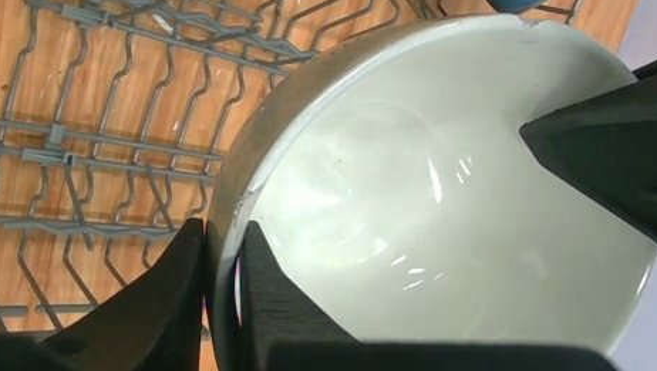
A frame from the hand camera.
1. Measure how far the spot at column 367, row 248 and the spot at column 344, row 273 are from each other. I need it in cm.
1.1 centimetres
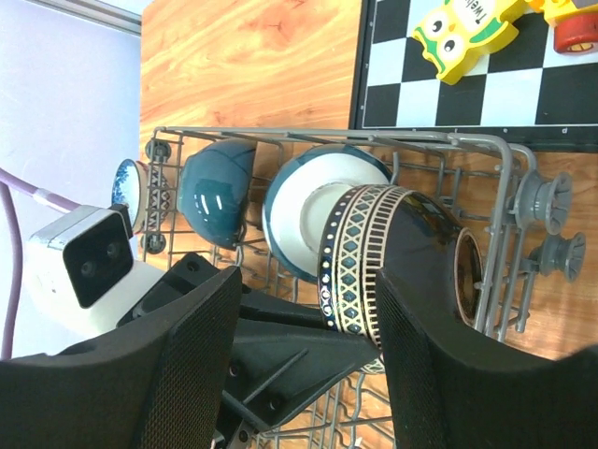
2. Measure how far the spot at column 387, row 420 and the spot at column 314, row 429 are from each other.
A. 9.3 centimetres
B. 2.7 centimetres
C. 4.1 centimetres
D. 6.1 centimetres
A.
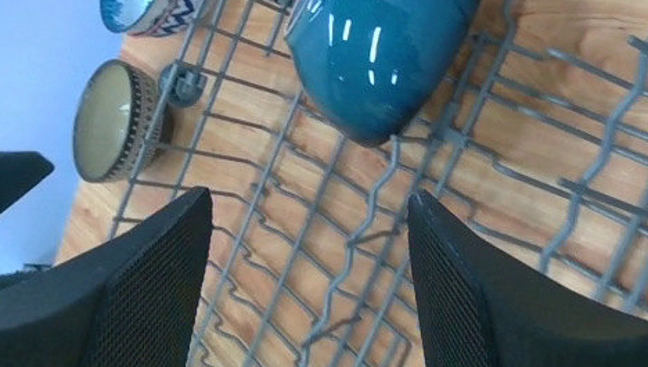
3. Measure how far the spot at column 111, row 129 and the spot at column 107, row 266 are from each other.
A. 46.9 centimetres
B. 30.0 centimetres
A.
